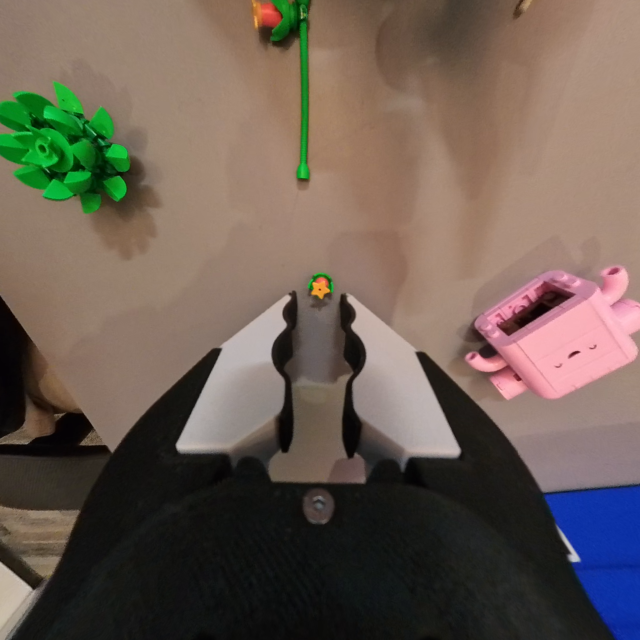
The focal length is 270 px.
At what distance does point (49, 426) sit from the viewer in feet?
0.968

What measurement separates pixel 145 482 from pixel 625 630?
0.250 metres

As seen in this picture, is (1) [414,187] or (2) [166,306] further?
(2) [166,306]

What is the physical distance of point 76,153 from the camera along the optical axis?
10.5 centimetres

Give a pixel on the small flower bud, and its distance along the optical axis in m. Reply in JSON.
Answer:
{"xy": [320, 286], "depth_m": 0.145}

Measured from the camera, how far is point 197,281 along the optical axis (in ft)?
0.548

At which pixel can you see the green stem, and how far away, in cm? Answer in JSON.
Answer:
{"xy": [302, 104], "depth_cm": 12.2}

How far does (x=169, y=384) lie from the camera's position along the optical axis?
203mm

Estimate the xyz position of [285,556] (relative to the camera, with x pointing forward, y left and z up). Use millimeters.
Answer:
(44, 6, -38)

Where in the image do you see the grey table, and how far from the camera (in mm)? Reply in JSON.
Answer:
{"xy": [450, 138], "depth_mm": 126}

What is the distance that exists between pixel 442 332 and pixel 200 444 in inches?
5.84

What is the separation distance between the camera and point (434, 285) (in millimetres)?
155

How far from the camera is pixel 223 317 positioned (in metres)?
0.176

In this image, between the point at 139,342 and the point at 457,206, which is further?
the point at 139,342

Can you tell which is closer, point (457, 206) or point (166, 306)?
point (457, 206)

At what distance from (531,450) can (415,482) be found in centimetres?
20.1

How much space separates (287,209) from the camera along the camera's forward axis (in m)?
0.145

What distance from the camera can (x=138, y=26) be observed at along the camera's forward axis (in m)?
0.119

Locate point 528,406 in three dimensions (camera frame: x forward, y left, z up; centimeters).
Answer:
(18.4, -14.3, -5.9)

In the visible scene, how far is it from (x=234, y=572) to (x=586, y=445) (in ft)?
0.849
